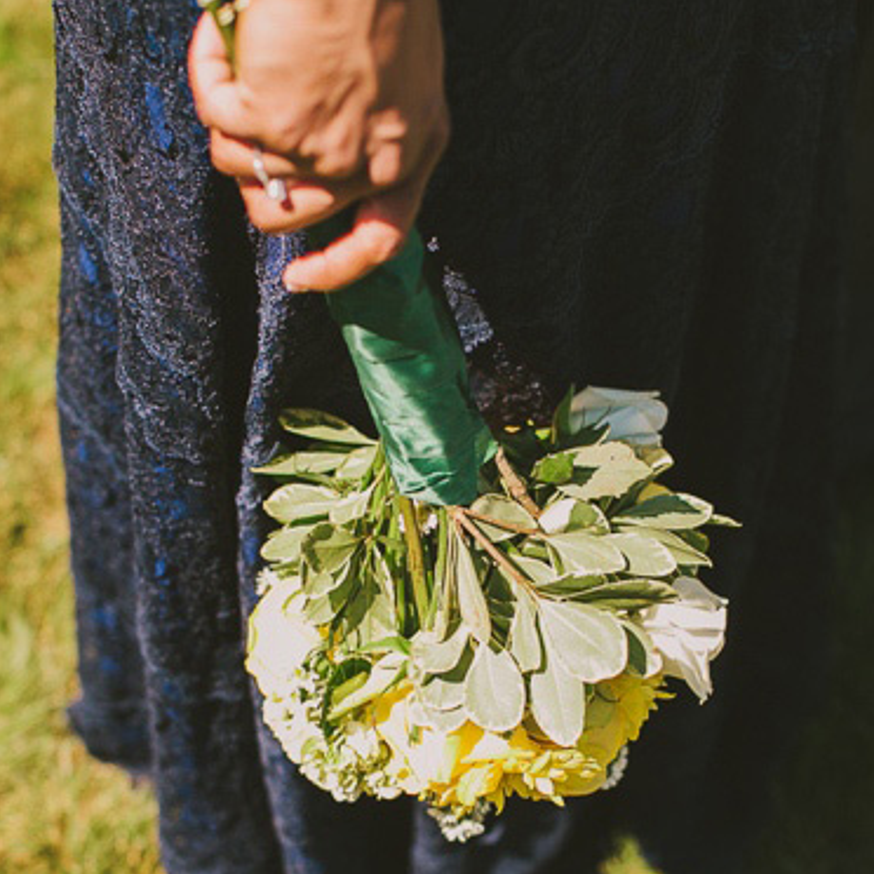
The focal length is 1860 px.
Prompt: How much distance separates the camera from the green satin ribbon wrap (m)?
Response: 0.662 m

